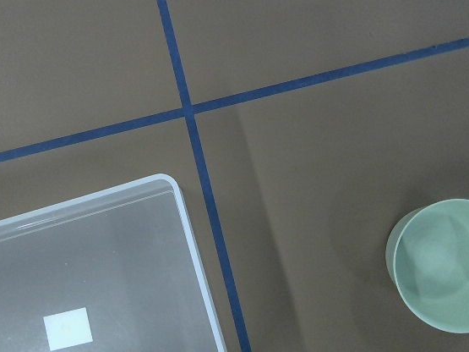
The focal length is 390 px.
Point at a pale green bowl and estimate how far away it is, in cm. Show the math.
Pixel: (431, 250)
Edge pixels: (431, 205), (431, 325)
Size in the image = 325 - 205 = 120 px
Actual size ≈ 11.4 cm
Depth = focal length * actual size / size in the image = 390 * 11.4 / 120 = 37.0 cm
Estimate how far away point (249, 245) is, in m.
0.40
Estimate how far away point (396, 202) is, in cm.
40.3
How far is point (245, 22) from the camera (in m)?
0.42
